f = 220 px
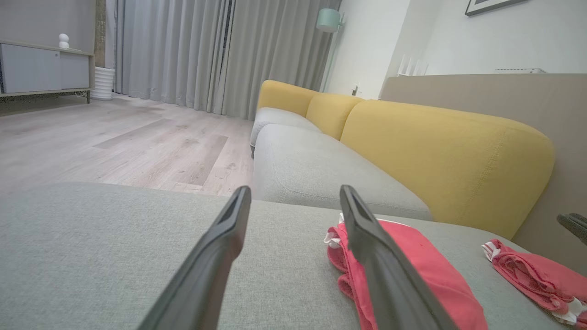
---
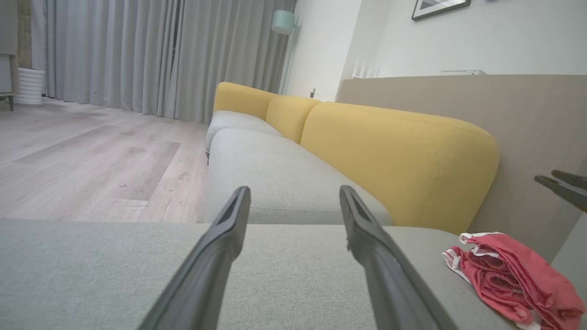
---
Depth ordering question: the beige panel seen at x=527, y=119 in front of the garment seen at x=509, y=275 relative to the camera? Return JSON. {"answer": false}
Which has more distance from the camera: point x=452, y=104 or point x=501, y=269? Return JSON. {"answer": "point x=452, y=104"}
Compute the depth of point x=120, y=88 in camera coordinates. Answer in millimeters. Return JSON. {"answer_mm": 2881}
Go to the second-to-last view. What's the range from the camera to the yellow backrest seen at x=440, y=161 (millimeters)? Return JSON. {"answer_mm": 792}
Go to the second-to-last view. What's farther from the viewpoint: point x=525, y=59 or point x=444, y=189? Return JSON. {"answer": "point x=525, y=59"}
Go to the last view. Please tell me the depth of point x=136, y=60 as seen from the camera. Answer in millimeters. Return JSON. {"answer_mm": 2831}
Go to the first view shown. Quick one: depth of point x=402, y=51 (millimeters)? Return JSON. {"answer_mm": 1728}
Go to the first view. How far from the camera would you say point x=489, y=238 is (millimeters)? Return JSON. {"answer_mm": 543}
